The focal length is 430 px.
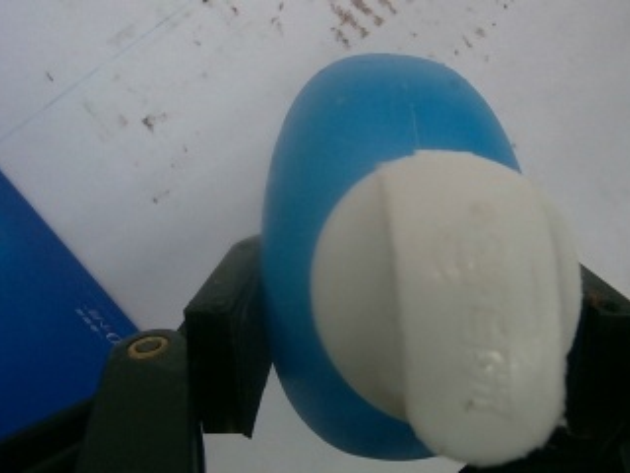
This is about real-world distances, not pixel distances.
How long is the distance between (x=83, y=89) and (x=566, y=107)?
0.273 m

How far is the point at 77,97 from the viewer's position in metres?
0.242

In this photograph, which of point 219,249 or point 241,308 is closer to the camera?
point 241,308

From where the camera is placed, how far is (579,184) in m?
0.238

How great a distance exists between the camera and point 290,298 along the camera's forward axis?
7.8 centimetres

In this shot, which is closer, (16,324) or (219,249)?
(16,324)

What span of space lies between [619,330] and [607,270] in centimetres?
20.6

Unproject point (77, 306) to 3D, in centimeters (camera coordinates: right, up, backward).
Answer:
(-10.6, -3.2, -20.1)

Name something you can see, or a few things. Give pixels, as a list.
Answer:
- blue bottle [367,127]

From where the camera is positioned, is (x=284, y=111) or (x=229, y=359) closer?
(x=229, y=359)

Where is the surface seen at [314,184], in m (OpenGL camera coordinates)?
(0.000, 0.010, -0.079)

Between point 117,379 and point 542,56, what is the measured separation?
10.71 inches

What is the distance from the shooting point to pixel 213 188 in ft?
0.782

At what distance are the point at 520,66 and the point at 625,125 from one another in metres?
0.072

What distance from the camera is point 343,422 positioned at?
0.080 metres

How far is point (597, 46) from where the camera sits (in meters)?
0.241

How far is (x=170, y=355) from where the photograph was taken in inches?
2.70

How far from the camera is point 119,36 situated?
0.243m
